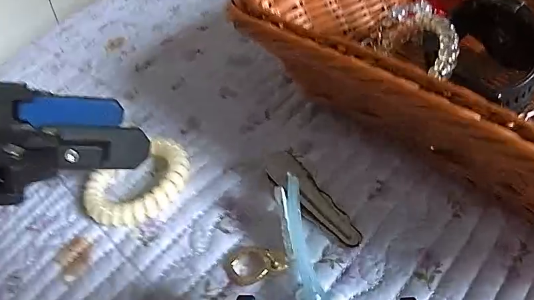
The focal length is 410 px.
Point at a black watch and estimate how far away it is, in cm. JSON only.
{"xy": [503, 45], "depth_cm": 19.0}
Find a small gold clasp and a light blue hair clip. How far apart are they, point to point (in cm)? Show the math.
Small gold clasp: at (252, 262), depth ≈ 16.0 cm
Light blue hair clip: at (314, 285), depth ≈ 14.9 cm
Difference in the image plane ≈ 2.6 cm
Depth difference = 16.0 - 14.9 = 1.1 cm
Distance = √(difference in the image plane² + depth difference²) = √(2.6² + 1.1²) = 2.8 cm
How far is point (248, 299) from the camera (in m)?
0.12
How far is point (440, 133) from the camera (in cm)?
15.0
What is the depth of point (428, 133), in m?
0.16
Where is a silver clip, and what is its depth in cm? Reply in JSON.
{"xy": [314, 204], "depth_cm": 17.2}
